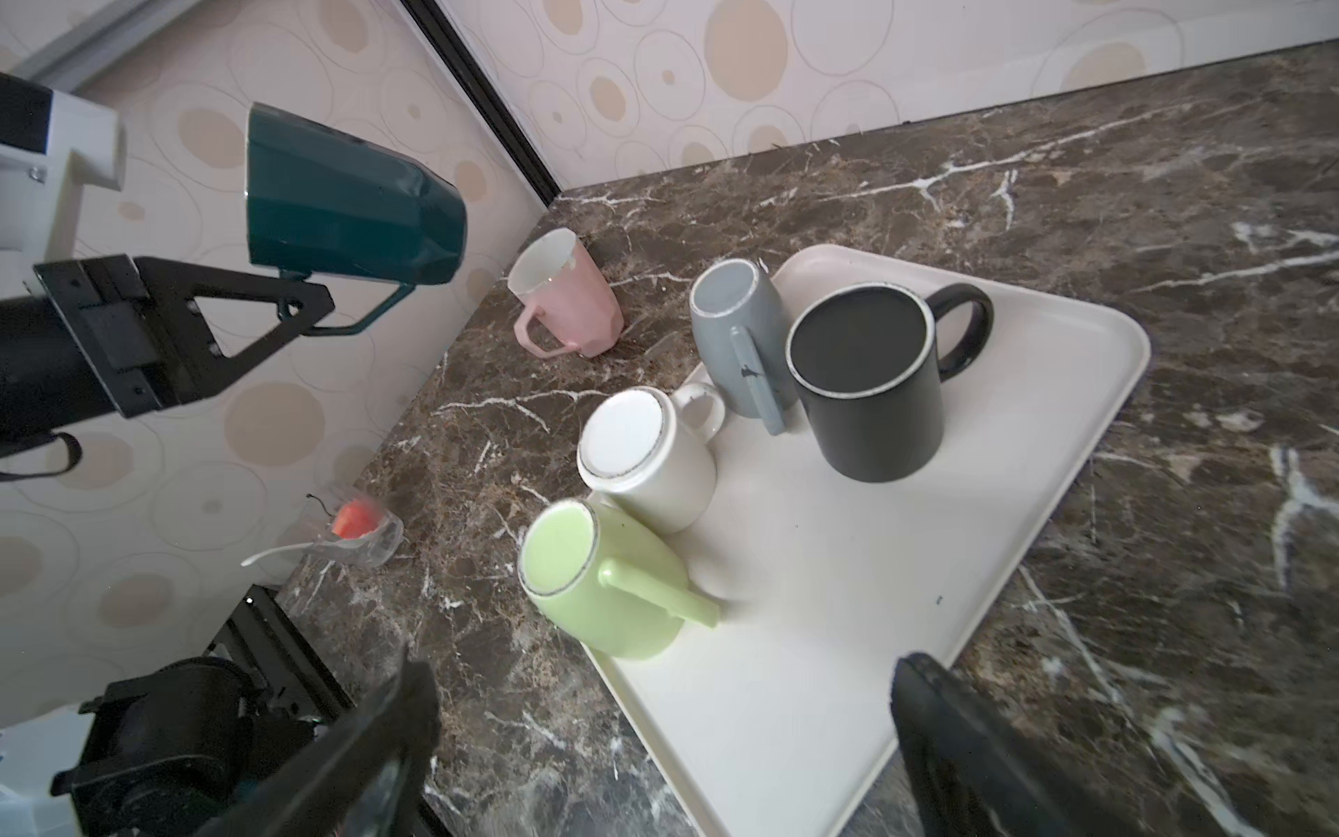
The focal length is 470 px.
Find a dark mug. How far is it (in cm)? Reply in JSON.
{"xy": [862, 350], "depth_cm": 26.0}
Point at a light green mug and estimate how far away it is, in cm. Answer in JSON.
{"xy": [602, 573], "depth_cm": 26.1}
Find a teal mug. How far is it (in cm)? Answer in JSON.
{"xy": [351, 210], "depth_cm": 26.2}
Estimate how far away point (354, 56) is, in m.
0.63
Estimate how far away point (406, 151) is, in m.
0.69
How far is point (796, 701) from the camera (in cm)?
27.2
